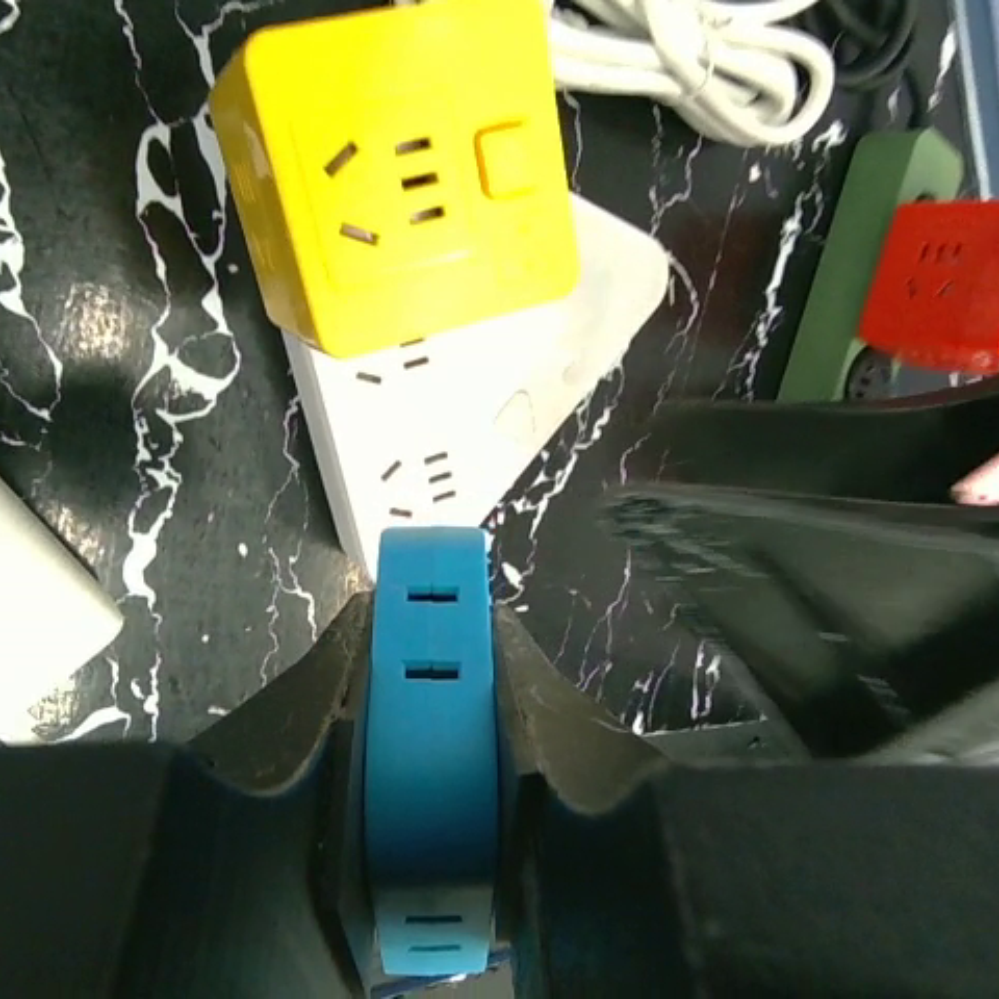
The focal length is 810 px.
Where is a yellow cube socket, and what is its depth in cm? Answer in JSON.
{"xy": [390, 136], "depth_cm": 15.1}
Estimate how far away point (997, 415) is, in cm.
21.9
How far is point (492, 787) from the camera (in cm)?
9.5
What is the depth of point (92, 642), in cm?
20.2
